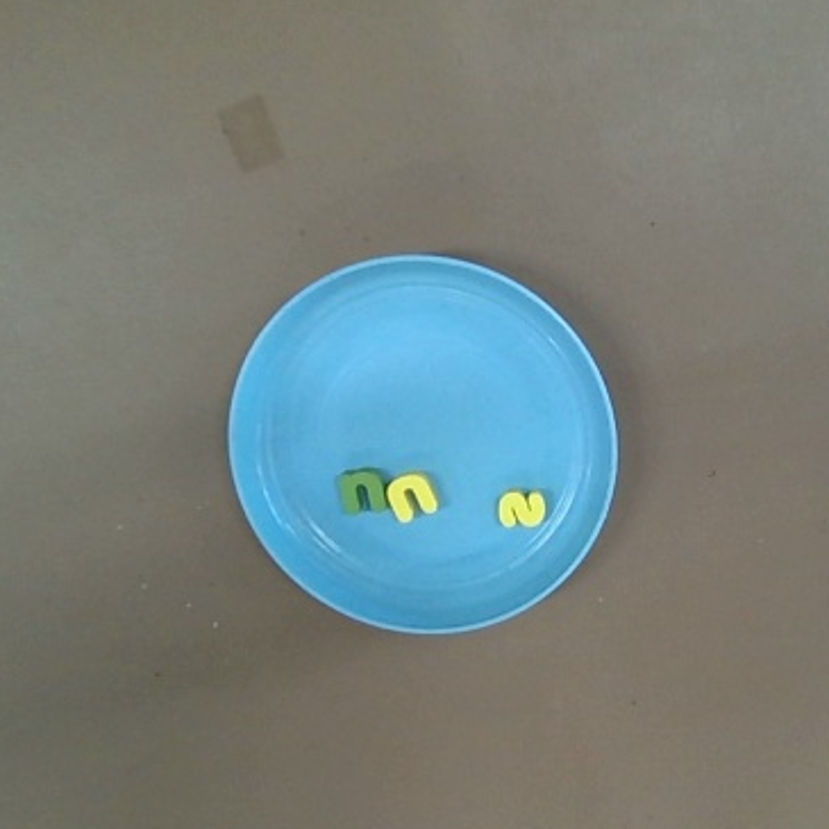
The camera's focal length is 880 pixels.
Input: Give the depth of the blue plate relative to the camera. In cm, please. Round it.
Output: Close to 45 centimeters.
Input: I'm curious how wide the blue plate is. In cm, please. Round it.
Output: Maybe 20 centimeters.
